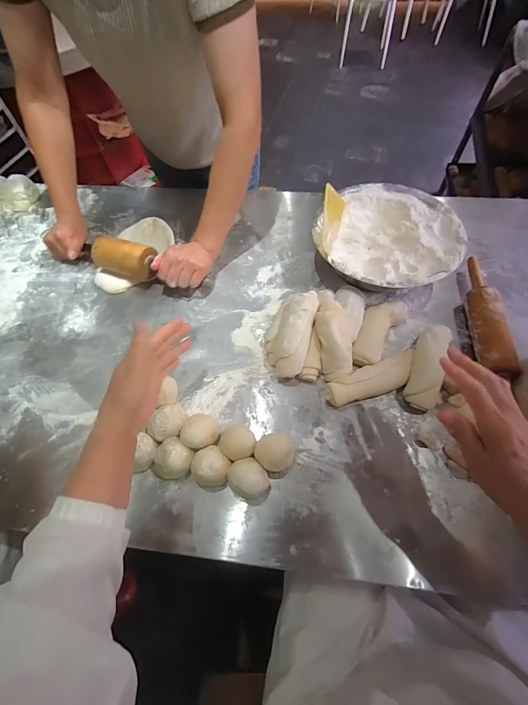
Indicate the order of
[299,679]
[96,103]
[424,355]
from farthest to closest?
1. [96,103]
2. [424,355]
3. [299,679]

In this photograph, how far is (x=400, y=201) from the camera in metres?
0.651

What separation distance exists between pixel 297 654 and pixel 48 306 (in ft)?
2.449

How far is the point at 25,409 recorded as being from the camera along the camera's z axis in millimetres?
543

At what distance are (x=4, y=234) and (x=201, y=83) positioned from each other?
23.40 inches

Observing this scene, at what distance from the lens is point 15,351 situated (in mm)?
603

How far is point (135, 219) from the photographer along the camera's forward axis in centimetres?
76.4

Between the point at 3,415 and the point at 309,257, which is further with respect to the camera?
the point at 309,257

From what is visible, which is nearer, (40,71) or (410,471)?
(410,471)

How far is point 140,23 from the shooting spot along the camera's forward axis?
506 mm

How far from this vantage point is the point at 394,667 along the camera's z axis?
388 mm

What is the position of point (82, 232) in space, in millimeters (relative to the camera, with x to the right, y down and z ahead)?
(-401, -264, 690)

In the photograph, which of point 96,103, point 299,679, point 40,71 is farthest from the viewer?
point 96,103

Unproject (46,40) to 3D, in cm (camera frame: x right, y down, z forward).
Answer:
(-40.4, -57.9, 58.1)

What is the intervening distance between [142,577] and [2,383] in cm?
90.0

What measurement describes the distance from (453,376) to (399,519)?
23.9cm

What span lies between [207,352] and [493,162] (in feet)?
5.301

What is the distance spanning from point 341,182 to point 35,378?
2180 millimetres

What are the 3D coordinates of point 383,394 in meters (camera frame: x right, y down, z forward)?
(0.205, 0.073, 0.535)

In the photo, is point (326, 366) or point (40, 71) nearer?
point (326, 366)

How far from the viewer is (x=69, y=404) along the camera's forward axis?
54.3 centimetres

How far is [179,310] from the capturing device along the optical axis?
2.085ft

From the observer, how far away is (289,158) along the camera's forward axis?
7.757 feet
